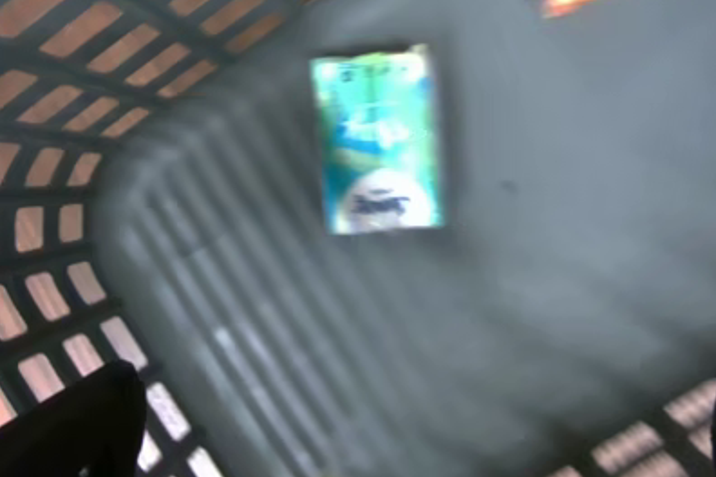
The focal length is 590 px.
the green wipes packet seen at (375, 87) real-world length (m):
0.073
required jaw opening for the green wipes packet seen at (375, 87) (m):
0.048
